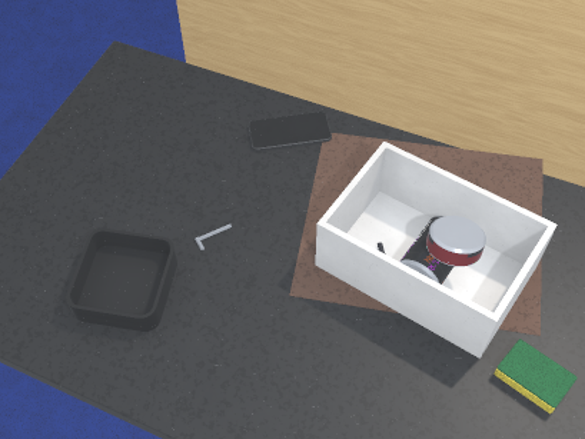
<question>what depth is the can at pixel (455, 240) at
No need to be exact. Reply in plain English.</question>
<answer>1167mm or so.</answer>
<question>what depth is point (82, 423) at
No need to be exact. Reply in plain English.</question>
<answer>2032mm or so.</answer>
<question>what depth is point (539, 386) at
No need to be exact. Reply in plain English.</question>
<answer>1137mm or so.</answer>
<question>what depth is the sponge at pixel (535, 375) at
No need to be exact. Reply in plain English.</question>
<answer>1147mm or so.</answer>
